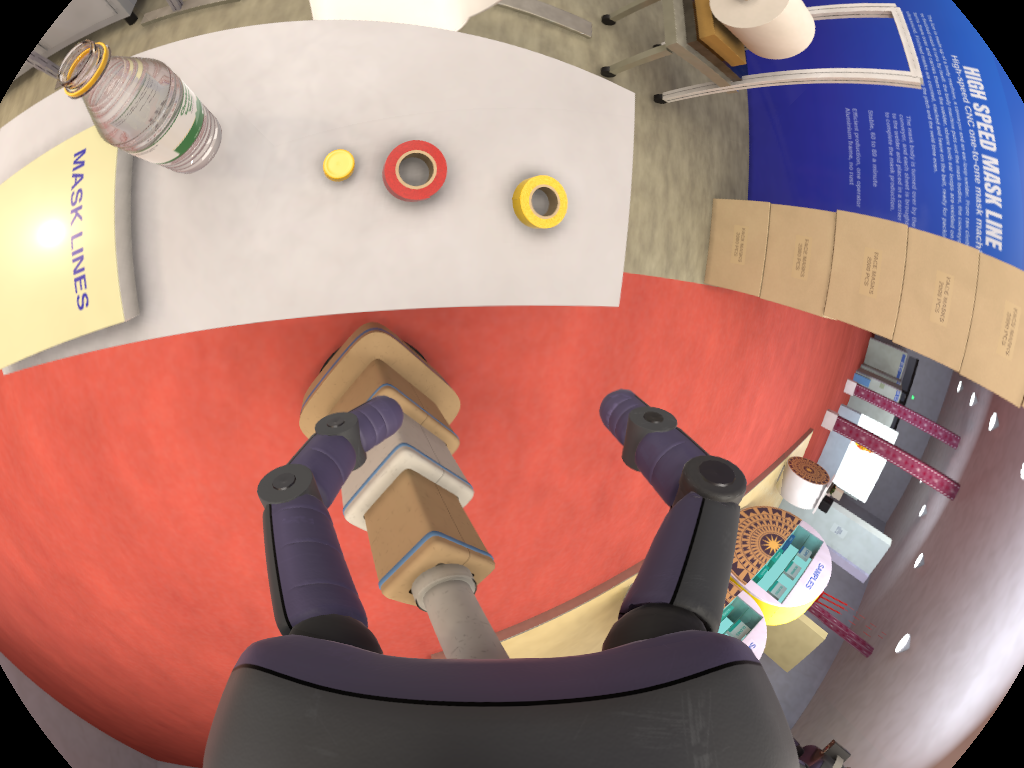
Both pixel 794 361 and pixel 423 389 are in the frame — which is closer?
pixel 423 389

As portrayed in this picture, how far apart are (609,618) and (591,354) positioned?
3.452m

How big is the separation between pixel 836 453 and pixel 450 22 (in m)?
13.344

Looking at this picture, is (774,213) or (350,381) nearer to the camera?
(350,381)

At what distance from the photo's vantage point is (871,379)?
7.461 meters

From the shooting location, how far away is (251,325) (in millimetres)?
1073

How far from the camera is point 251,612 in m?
1.448

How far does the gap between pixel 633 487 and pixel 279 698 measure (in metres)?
2.872

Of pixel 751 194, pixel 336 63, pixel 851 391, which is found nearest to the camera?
pixel 336 63

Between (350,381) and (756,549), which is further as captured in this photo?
(756,549)

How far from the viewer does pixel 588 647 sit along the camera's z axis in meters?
3.675

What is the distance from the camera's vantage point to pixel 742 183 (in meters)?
2.007

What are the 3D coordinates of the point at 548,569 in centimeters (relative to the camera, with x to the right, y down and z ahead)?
(28.9, 147.0, 251.6)

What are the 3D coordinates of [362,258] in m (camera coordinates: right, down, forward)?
(-0.148, -0.124, 0.312)

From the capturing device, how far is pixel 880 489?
31.112ft

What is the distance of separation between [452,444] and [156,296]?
3.101 feet

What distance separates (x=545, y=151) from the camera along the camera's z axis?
1.146 feet

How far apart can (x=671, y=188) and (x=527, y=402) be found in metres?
1.528

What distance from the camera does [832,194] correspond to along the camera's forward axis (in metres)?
1.448

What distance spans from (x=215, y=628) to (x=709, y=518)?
2.898m

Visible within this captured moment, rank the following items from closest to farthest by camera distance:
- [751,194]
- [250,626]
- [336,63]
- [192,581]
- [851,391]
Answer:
[336,63] < [192,581] < [250,626] < [751,194] < [851,391]

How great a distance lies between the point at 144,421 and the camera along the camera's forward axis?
0.916 metres

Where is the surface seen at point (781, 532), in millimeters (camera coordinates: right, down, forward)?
(3866, 2130, 3694)
